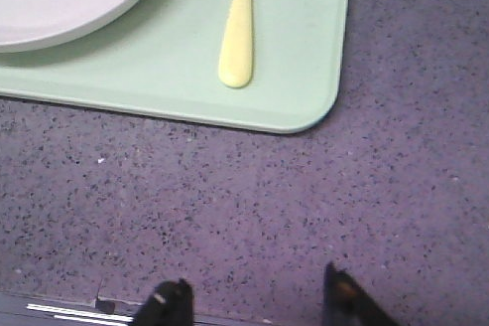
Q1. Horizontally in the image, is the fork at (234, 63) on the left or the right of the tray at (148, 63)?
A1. right

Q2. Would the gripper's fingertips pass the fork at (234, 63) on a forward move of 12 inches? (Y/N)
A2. Y

